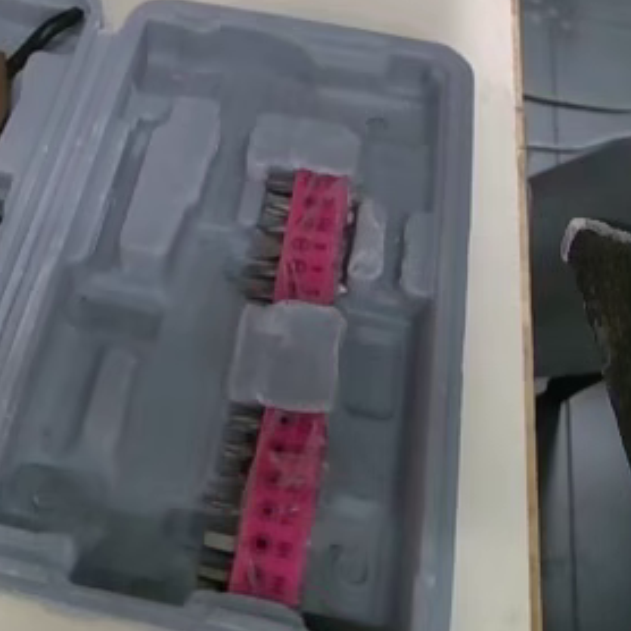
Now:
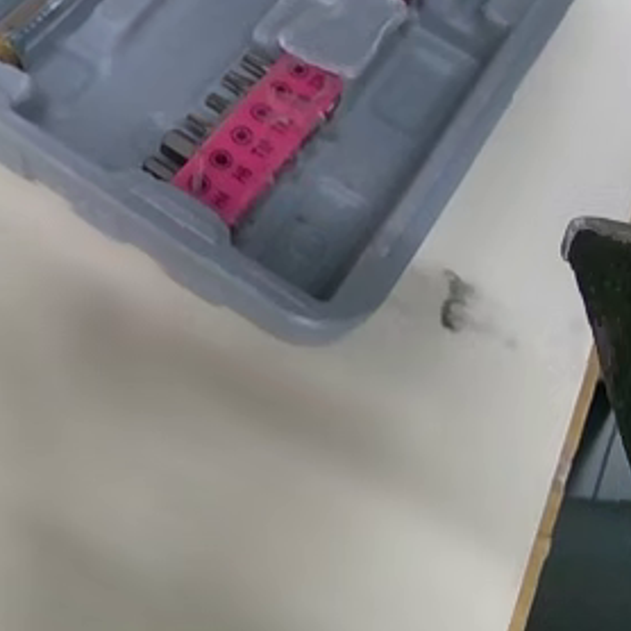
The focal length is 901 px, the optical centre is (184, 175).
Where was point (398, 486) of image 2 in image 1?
out of view
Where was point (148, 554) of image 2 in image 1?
out of view
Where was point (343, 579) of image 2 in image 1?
out of view
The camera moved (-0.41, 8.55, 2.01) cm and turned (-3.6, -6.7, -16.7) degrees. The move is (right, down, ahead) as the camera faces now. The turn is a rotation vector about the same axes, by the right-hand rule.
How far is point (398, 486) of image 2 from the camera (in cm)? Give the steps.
In image 1: out of view, so can't triangulate
Depth ≈ 17.5 cm
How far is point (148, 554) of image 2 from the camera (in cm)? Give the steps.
In image 1: out of view, so can't triangulate
Depth ≈ 16.3 cm
